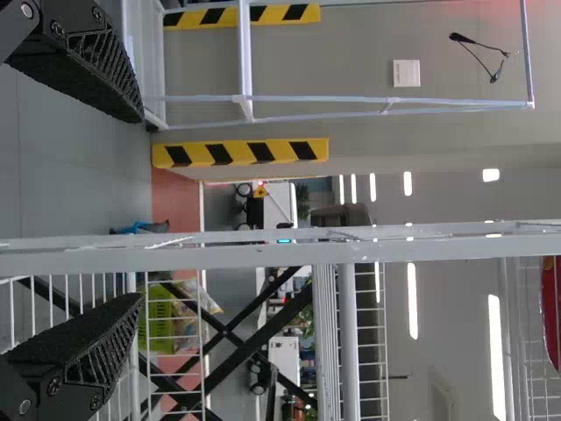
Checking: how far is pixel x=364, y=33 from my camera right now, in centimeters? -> 176.2 centimeters
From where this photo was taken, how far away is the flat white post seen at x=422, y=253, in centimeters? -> 31.2 centimeters
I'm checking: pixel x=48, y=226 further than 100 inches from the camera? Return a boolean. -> false
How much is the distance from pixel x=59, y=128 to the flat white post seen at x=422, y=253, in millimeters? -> 1300 millimeters
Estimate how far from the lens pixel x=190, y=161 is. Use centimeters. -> 180.2 centimeters
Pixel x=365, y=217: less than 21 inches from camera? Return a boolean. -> false
